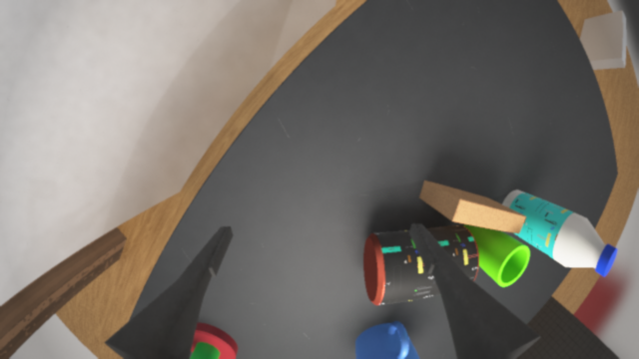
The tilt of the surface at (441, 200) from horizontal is 90°.
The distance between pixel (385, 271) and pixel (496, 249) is 0.12 metres.
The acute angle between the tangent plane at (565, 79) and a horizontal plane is 0°.
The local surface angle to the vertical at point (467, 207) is 89°.
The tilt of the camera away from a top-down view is 12°.
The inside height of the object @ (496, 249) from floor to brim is 0.08 metres.
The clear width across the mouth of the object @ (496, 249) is 0.04 metres.
